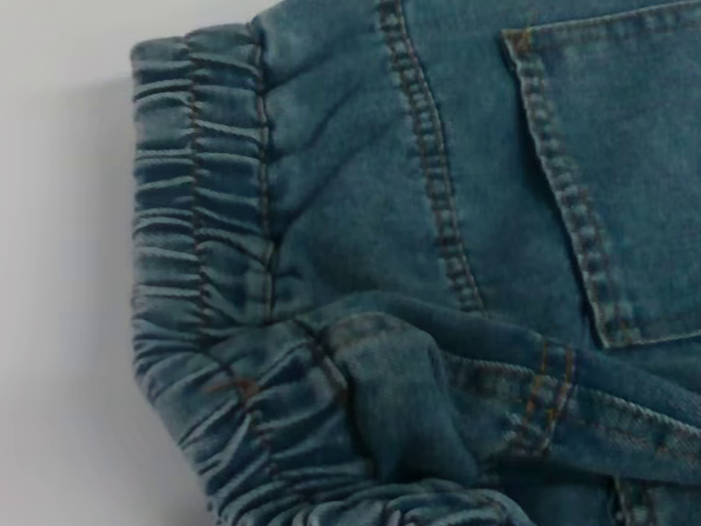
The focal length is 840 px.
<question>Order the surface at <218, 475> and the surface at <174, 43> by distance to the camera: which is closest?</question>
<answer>For the surface at <218, 475> versus the surface at <174, 43>, closer to the camera is the surface at <218, 475>.</answer>
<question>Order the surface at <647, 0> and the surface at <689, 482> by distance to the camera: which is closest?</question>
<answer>For the surface at <647, 0> versus the surface at <689, 482>, closer to the camera is the surface at <689, 482>.</answer>
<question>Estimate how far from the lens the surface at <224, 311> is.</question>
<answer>Along the camera's viewing axis, the surface at <224, 311> is 11.1 in out.</answer>
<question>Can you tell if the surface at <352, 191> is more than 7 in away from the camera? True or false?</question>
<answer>true</answer>
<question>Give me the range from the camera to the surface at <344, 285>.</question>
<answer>The surface at <344, 285> is at a depth of 11.3 in.</answer>
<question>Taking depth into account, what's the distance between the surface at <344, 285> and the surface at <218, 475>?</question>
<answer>The vector from the surface at <344, 285> to the surface at <218, 475> has a length of 3.0 in.</answer>
